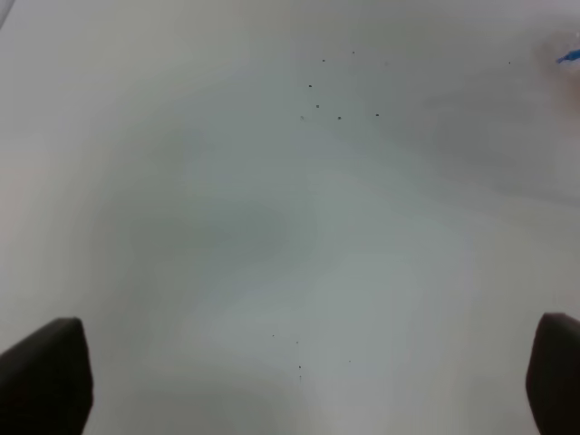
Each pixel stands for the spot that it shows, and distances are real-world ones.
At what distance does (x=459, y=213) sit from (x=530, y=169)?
77 millimetres

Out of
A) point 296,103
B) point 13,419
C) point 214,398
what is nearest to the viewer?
point 13,419

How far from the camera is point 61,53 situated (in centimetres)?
50.5

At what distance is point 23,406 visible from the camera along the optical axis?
0.097m

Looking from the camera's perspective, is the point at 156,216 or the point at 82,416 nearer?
the point at 82,416

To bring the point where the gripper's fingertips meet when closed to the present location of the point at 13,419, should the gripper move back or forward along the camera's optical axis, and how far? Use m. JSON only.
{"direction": "back", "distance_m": 0.030}

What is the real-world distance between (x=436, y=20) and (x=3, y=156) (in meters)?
0.409

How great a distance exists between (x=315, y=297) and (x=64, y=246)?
194mm

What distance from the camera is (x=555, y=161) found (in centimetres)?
46.1

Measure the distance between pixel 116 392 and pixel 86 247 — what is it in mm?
117

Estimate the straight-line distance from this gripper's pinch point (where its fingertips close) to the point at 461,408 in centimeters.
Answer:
25.9

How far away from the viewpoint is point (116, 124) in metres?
0.470

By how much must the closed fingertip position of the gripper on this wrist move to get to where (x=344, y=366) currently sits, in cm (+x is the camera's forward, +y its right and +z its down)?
(24.0, 2.9, 6.6)

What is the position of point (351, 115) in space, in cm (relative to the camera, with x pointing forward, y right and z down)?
(48.1, 4.9, -9.2)

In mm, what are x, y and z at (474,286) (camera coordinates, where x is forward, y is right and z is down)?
(397, 129, 47)

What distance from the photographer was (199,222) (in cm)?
42.9

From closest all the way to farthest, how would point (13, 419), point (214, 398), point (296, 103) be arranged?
1. point (13, 419)
2. point (214, 398)
3. point (296, 103)

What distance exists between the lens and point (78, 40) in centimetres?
51.3

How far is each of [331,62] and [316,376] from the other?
0.289 metres

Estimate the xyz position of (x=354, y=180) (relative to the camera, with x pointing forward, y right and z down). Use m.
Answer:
(0.450, 0.049, -0.033)

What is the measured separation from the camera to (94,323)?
0.386m

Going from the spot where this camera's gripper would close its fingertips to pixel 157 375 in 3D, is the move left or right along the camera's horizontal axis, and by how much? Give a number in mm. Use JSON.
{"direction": "left", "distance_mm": 94}

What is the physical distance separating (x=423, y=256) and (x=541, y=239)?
9.1 cm

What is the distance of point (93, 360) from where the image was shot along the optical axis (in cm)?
37.1

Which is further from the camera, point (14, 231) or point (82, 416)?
point (14, 231)

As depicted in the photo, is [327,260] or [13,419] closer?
[13,419]

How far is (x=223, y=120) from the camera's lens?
47.4 centimetres
